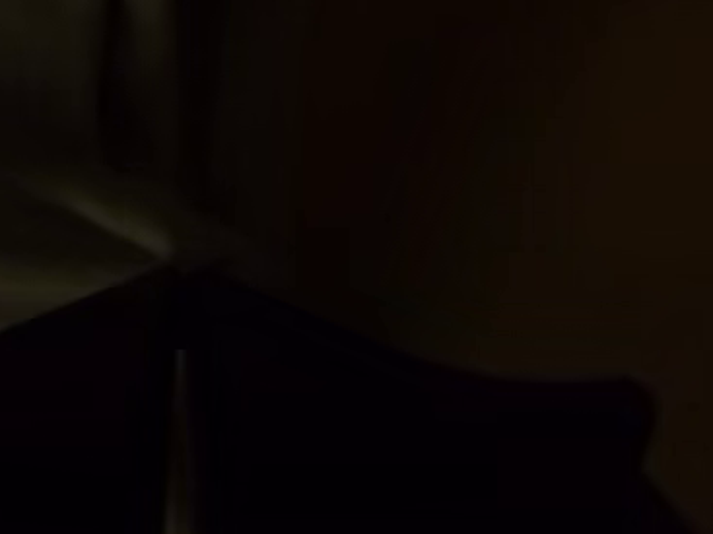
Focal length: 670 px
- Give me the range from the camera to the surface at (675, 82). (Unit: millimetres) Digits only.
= 199
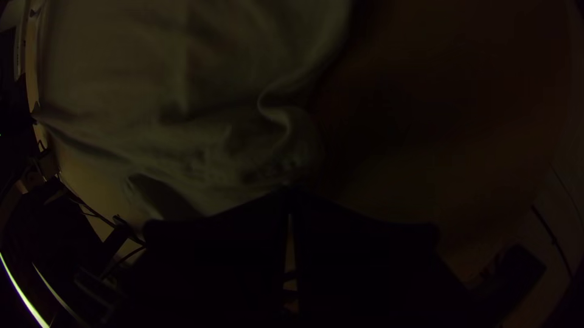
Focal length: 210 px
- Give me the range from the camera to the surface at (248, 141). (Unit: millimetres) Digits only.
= 112
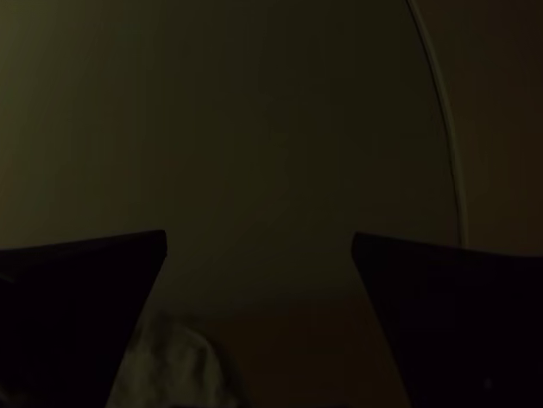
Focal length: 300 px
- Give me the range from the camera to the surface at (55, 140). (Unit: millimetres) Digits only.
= 545
